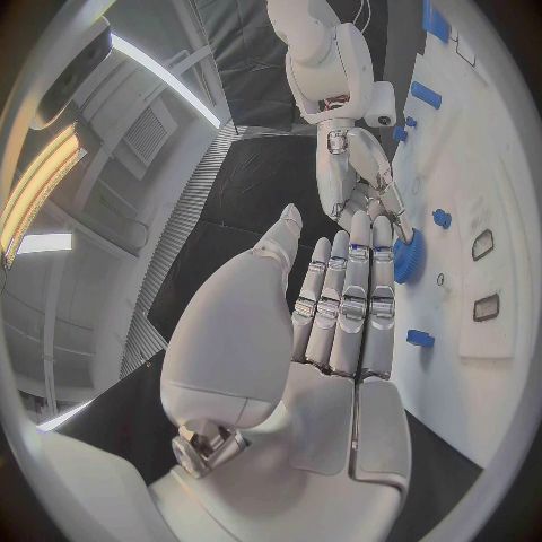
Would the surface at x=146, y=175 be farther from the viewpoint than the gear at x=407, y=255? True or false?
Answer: True.
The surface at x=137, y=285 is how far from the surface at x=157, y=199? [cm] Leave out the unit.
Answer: 91.6
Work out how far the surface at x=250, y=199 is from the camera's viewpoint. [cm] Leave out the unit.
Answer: 101.1
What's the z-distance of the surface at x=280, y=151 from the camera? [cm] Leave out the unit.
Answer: 103.9
